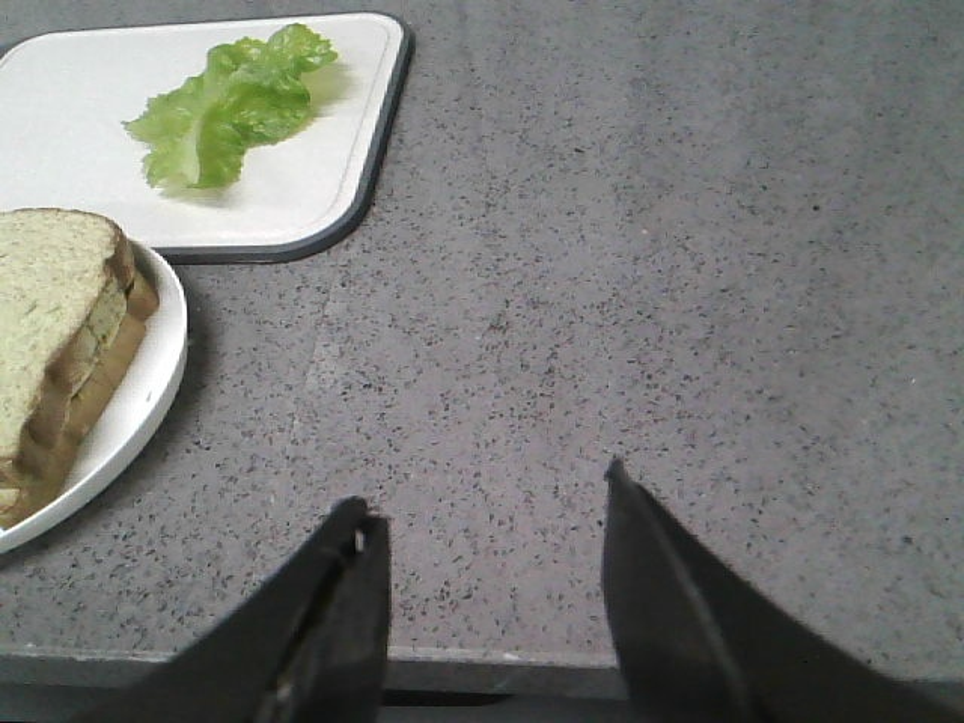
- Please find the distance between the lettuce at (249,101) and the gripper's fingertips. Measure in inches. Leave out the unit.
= 15.7
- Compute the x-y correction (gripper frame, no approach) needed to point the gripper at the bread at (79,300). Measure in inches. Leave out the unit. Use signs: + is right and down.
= -6.9, 1.0
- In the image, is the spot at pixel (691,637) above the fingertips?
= no
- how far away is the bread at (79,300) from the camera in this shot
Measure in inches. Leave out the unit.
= 12.7
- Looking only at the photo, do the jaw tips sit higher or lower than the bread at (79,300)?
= lower
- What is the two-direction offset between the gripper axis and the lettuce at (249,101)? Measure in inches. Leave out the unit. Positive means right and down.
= -5.6, -2.0
